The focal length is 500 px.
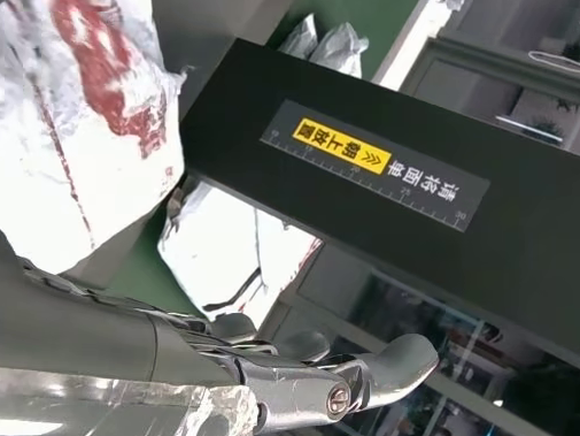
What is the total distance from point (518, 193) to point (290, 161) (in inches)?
7.48

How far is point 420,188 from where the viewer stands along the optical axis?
0.398 m

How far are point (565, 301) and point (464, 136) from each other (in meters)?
0.149

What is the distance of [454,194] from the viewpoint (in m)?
0.388

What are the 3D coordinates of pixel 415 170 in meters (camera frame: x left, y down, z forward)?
(-0.103, -0.039, 0.403)

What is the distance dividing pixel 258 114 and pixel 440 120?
16.5cm

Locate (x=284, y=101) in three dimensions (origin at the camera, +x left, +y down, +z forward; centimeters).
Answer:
(0.5, -10.8, 46.2)

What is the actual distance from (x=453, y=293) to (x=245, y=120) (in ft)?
0.798

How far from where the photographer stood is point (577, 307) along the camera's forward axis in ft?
1.103

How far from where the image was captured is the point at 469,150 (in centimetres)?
39.6

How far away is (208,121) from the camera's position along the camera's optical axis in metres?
0.479

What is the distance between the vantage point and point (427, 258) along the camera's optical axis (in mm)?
378

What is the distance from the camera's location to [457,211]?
0.383 metres

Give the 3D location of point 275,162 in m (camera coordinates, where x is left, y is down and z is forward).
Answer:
(0.013, -0.049, 0.444)

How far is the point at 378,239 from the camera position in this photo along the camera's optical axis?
1.293 feet

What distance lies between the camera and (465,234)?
375mm

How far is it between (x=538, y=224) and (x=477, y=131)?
9.0 cm
